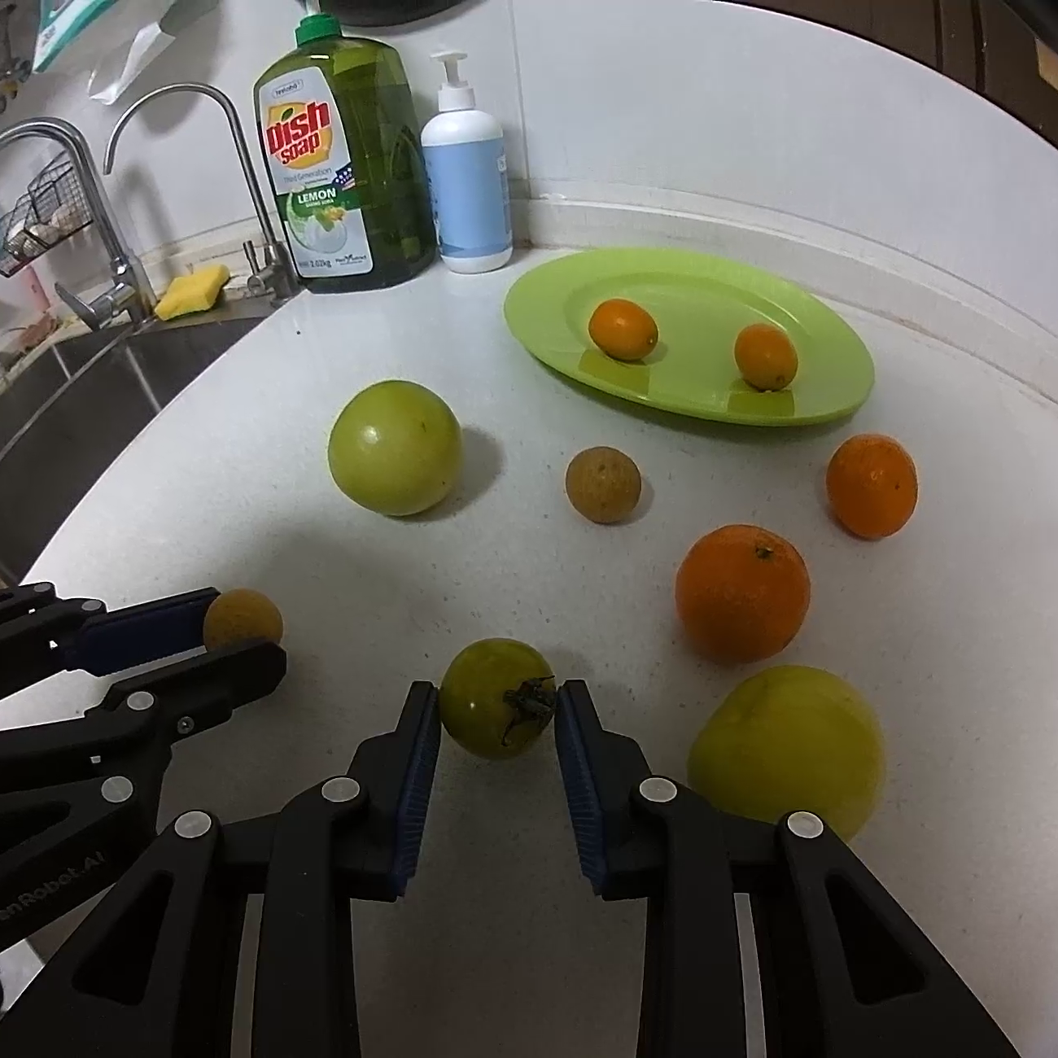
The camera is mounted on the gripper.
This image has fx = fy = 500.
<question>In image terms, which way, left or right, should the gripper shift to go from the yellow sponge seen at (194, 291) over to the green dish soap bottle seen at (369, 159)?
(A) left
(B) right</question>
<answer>(B) right</answer>
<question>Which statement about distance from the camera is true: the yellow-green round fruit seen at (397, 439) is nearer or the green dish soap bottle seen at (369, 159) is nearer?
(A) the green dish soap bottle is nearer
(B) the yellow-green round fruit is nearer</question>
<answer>(B) the yellow-green round fruit is nearer</answer>
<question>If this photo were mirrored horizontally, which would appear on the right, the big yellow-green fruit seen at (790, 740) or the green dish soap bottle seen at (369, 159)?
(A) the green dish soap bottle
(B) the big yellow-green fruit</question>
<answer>(A) the green dish soap bottle</answer>
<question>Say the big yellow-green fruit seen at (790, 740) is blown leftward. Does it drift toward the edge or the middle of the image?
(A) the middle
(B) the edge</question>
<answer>(A) the middle</answer>
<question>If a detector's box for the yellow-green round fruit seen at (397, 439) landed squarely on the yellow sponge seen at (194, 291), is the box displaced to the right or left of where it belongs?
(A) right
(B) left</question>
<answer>(B) left</answer>
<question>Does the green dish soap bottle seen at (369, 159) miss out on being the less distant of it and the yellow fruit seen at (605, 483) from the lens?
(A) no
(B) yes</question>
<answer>(B) yes</answer>
